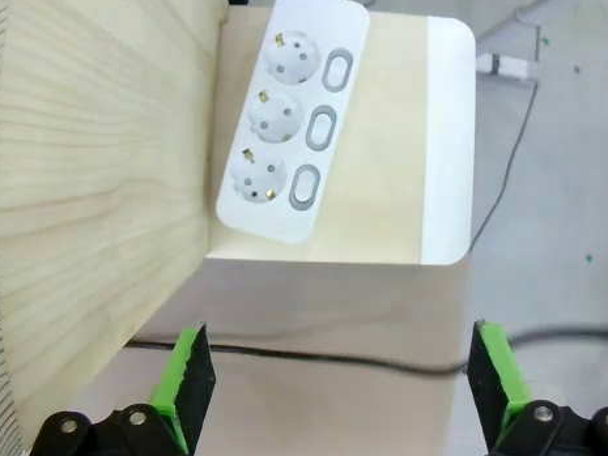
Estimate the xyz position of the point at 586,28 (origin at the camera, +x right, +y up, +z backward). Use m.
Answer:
(0.908, 0.641, -1.247)

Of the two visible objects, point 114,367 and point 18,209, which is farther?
point 114,367

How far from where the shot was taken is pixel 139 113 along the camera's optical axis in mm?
184

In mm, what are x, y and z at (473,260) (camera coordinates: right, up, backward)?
(502, -100, -1348)

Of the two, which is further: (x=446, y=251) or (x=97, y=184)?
(x=446, y=251)

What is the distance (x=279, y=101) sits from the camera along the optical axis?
314 millimetres

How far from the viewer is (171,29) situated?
0.707ft

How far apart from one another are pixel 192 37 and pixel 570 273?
1.446 m

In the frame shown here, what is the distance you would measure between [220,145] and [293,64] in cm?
8.7

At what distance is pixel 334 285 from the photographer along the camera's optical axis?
42.3cm

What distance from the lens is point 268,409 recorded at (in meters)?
0.436

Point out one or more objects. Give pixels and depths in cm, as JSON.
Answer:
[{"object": "white power strip", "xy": [288, 119], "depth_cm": 31.4}, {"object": "board", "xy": [387, 131], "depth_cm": 35.5}]

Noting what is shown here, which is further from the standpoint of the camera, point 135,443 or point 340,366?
point 340,366

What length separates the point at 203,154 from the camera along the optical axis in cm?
32.7

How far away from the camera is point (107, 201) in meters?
0.159

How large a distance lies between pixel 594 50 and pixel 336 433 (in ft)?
4.728

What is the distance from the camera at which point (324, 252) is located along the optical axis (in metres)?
0.364

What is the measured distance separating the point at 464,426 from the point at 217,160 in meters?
1.407
